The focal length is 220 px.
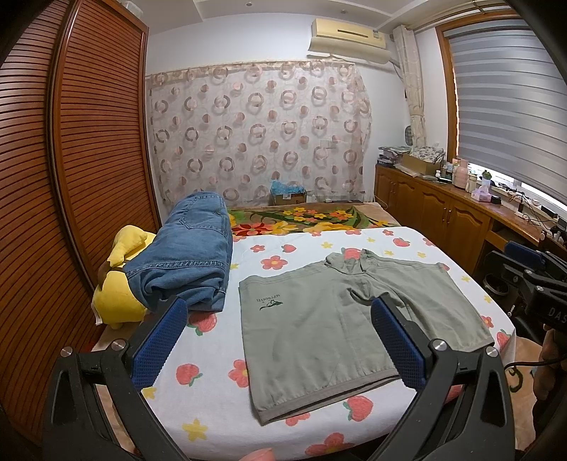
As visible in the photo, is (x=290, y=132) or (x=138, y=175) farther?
(x=290, y=132)

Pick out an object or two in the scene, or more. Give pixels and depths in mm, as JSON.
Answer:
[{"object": "yellow plush toy", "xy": [117, 294], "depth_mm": 440}, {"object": "flower-print sheet", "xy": [213, 397], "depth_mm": 193}]

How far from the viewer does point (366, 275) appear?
379 millimetres

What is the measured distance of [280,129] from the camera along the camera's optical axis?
1.894 m

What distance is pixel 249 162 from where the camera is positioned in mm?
1991

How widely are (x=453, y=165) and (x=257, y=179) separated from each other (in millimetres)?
1849

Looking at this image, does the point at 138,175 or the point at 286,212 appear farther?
the point at 286,212

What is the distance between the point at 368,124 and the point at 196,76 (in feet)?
5.762

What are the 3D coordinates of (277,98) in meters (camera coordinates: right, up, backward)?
(-0.005, 1.302, -1.757)

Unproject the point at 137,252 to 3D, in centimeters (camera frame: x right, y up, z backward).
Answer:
(-44.2, -4.5, -58.9)

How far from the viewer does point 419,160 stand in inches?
60.42

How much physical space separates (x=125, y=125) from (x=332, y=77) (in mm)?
1871

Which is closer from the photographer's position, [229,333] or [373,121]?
[229,333]

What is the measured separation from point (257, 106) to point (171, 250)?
75.26 inches

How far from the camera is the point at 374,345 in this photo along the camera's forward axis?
246 mm

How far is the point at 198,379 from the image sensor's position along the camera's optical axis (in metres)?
0.213

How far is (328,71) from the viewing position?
1.649m

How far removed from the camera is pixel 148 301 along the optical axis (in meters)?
0.272
